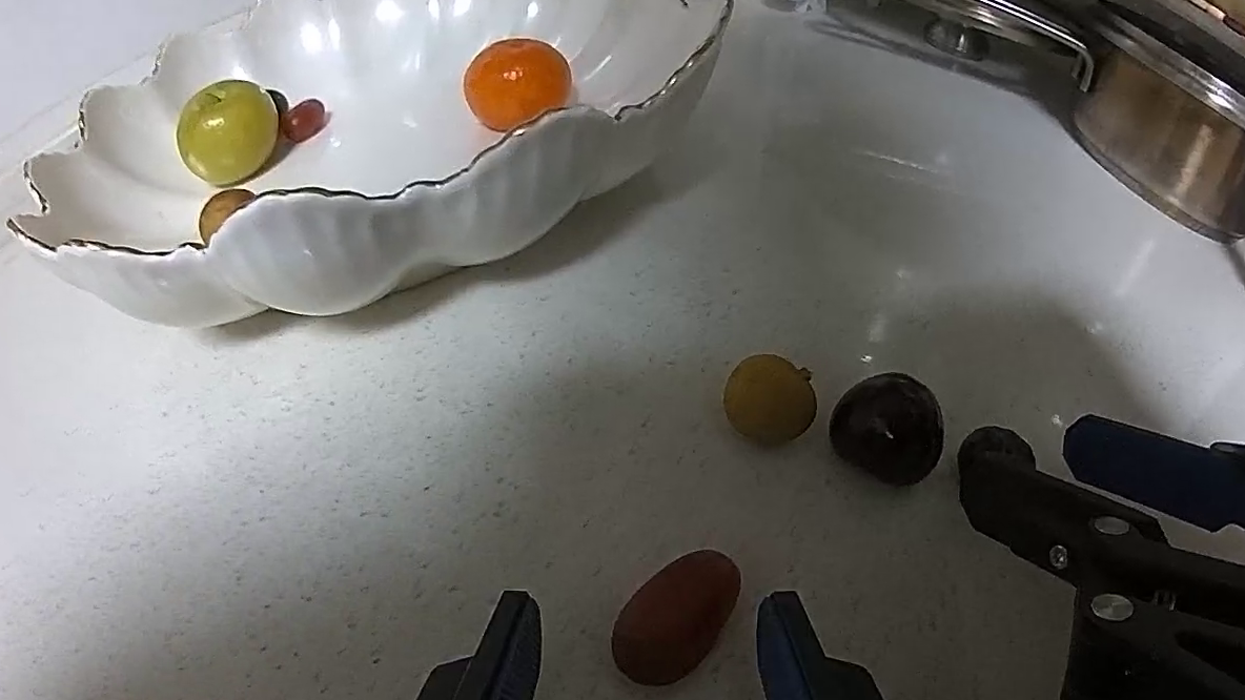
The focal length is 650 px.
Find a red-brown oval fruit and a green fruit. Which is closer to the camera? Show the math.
Red-brown oval fruit: pixel (675, 618), depth ≈ 12.4 cm
Green fruit: pixel (225, 129), depth ≈ 20.3 cm
Compare the depths: 12.4 < 20.3
Closer: red-brown oval fruit
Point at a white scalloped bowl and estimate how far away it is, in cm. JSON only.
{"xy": [401, 48], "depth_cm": 28.1}
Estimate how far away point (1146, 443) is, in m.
0.125
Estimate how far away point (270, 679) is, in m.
0.121
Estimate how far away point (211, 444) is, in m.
0.158
